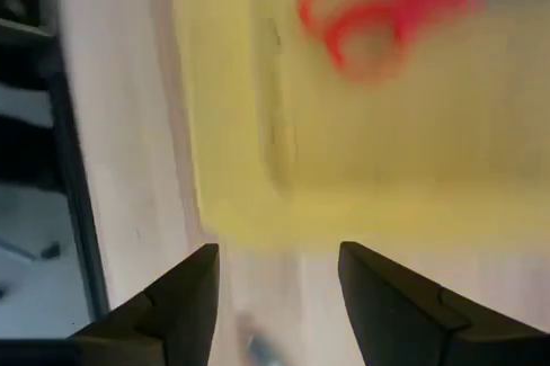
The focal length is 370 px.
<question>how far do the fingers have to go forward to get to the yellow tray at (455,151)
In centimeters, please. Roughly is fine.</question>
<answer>The yellow tray is 8cm ahead.</answer>
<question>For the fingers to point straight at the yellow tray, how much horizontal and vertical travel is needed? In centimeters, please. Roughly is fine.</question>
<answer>The move is 9cm right and 2cm up.</answer>
